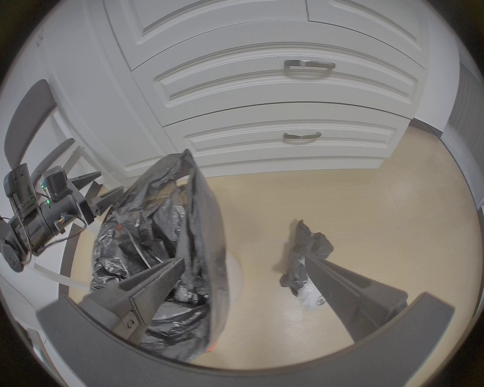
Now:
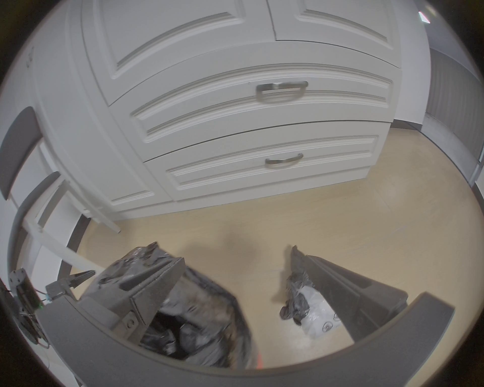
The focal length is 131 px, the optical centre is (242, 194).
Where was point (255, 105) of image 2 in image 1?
[281, 79]
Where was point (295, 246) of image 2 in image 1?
[301, 220]
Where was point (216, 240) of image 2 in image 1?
[226, 208]
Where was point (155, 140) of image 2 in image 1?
[177, 104]
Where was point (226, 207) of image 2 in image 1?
[239, 178]
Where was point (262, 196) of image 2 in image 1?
[275, 170]
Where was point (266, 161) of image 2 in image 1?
[284, 135]
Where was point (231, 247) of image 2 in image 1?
[240, 215]
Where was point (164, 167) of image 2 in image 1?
[183, 133]
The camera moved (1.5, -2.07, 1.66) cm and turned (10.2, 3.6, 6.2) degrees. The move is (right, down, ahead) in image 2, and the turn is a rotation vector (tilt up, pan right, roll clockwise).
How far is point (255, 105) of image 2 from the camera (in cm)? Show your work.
In image 1: (281, 79)
Lens distortion: too large to triangulate
Depth ≈ 24.4 cm
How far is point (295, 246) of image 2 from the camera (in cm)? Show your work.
In image 1: (301, 220)
Lens distortion: too large to triangulate
Depth ≈ 30.1 cm
